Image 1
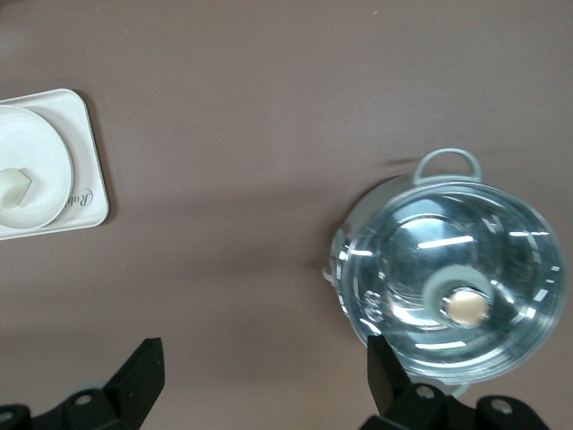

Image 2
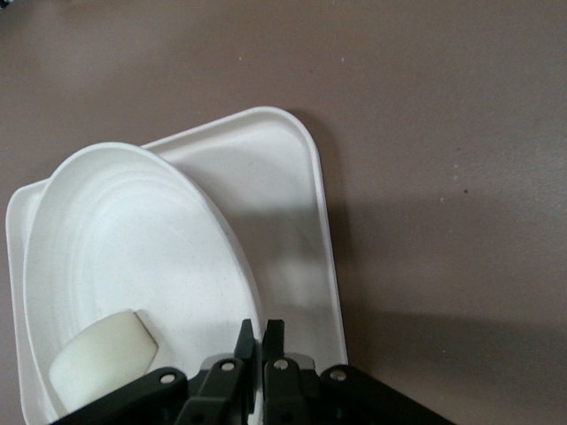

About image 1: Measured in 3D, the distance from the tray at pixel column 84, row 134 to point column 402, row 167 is 49 cm.
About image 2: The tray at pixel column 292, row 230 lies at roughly 19 cm from the camera.
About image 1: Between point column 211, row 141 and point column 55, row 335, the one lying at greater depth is point column 55, row 335.
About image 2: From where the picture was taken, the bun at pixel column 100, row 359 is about 20 cm away.
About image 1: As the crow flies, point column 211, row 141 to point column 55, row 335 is 46 cm.
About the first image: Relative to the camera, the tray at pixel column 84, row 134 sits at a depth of 55 cm.
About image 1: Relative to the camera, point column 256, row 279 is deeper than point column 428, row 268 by 8 cm.
